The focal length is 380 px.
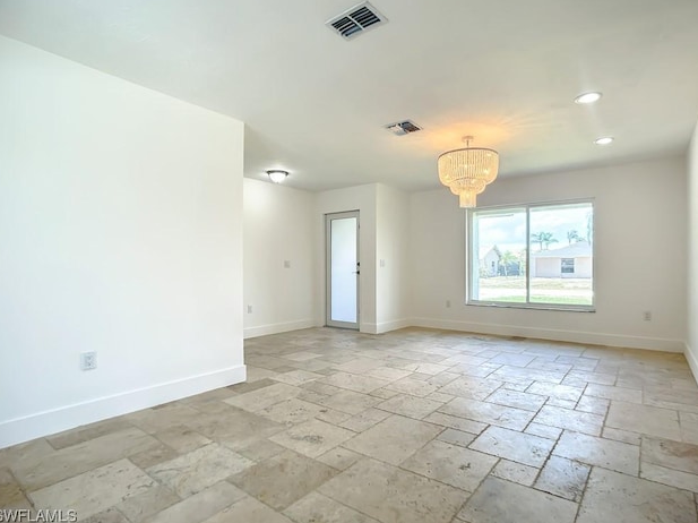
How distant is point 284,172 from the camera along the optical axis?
5.27 metres

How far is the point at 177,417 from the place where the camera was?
2704 millimetres

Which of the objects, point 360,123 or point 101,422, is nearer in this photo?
point 101,422

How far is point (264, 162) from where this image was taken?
4.84m

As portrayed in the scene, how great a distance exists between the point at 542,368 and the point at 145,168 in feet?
13.7

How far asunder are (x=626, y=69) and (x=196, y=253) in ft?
11.4

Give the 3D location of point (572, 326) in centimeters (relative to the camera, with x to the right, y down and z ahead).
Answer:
(319, 92, 535)

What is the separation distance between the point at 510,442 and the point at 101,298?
2.87 meters

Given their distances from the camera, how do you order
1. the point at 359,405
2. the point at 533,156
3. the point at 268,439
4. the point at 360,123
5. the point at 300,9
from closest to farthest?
the point at 300,9 → the point at 268,439 → the point at 359,405 → the point at 360,123 → the point at 533,156

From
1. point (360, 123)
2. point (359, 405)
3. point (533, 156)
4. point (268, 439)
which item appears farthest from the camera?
point (533, 156)

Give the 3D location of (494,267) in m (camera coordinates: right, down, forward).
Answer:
(2.39, 0.10, 6.14)

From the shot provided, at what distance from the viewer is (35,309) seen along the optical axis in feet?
7.77

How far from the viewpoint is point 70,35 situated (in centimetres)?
222

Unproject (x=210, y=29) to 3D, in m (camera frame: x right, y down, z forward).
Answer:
(-0.78, -1.31, 2.13)

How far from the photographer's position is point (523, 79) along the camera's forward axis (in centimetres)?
269

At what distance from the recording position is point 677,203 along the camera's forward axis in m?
4.66

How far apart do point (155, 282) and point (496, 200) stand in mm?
5036

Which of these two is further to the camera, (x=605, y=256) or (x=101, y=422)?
(x=605, y=256)

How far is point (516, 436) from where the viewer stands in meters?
2.39

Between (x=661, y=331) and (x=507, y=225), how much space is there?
239 centimetres

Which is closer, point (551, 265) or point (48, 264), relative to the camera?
point (48, 264)

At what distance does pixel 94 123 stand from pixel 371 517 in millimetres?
2947

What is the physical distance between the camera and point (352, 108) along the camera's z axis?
3.18 meters
